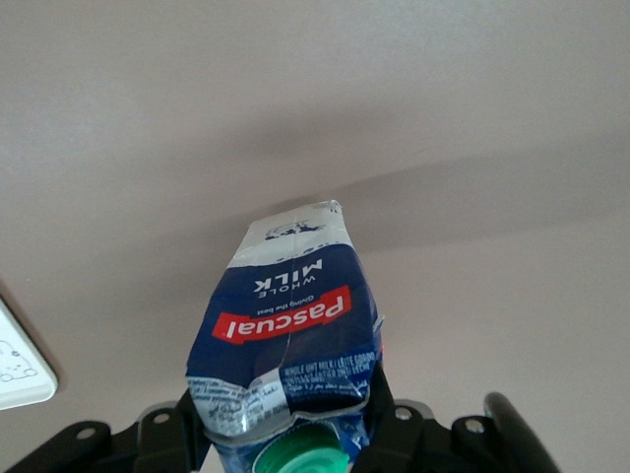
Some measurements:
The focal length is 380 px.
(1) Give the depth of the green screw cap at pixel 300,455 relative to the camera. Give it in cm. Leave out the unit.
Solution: 12.9
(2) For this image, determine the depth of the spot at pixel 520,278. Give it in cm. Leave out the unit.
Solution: 39.6
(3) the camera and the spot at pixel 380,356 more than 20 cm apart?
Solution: Nope.
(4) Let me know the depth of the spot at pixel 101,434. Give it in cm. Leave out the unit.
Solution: 10.4
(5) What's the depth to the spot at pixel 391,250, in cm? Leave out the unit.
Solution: 39.8
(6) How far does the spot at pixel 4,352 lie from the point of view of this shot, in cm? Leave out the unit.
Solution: 50.0
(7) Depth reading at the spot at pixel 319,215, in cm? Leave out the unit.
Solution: 26.5
